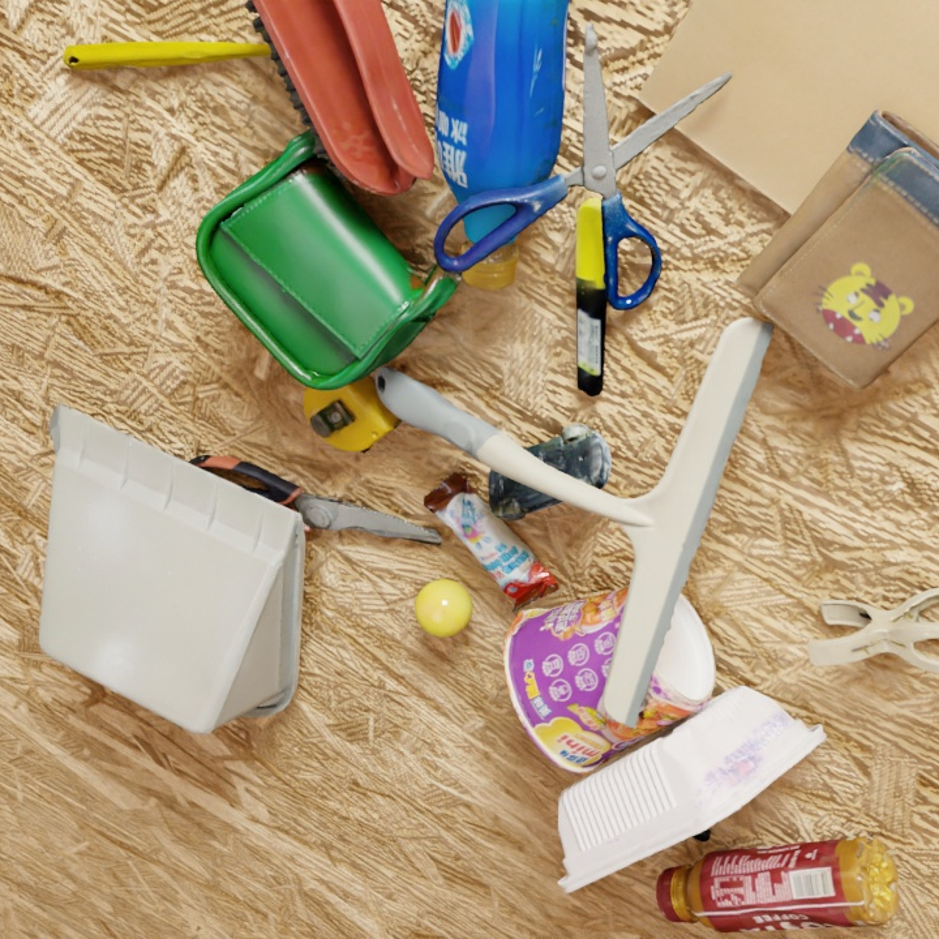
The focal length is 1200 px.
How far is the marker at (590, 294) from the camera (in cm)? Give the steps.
Edges: (590, 194), (593, 396)
True size across the line of sight ≈ 11.2 cm
Apparent size = sqrt((593 - 590)^2 + (396 - 194)^2) = 202 px
Depth = focal length * true size / apparent size = 1200 * 11.2 / 202 = 66.5 cm
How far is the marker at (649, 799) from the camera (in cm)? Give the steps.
Edges: (566, 823), (714, 823)
True size across the line of sight ≈ 11.0 cm
Apparent size = 714 - 566 = 148 px
Depth = focal length * true size / apparent size = 1200 * 11.0 / 148 = 89.2 cm
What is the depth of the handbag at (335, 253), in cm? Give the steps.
Edges: (234, 189), (399, 354)
True size across the line of sight ≈ 13.6 cm
Apparent size = sqrt((399 - 234)^2 + (354 - 189)^2) = 233 px
Depth = focal length * true size / apparent size = 1200 * 13.6 / 233 = 70.0 cm
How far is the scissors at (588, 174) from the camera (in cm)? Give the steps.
Edges: (439, 262), (730, 75)
True size across the line of sight ≈ 17.1 cm
Apparent size = sqrt((730 - 439)^2 + (262 - 75)^2) = 346 px
Depth = focal length * true size / apparent size = 1200 * 17.1 / 346 = 59.3 cm
